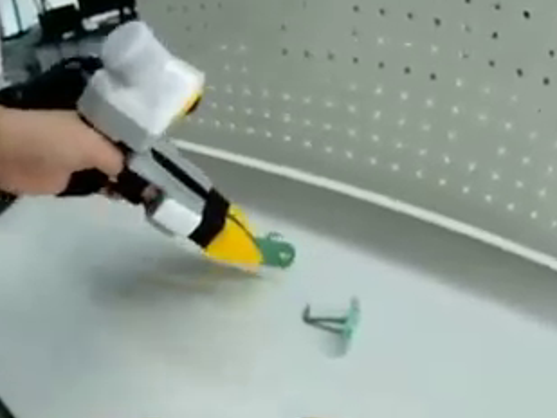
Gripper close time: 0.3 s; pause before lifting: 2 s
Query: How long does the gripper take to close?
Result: The gripper takes 0.3 s to close.
Query: What distance is the table at pixel (x=512, y=411) from the camera at, in cm? Answer in a sentence.
Result: The table at pixel (x=512, y=411) is at a depth of 21 centimetres.
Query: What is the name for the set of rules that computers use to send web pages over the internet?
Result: HTTP
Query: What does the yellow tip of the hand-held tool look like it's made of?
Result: It looks like it's made of plastic.
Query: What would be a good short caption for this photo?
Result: Gripping a green piece beside a pegboard
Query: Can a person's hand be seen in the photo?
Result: Yes, at the left edge.
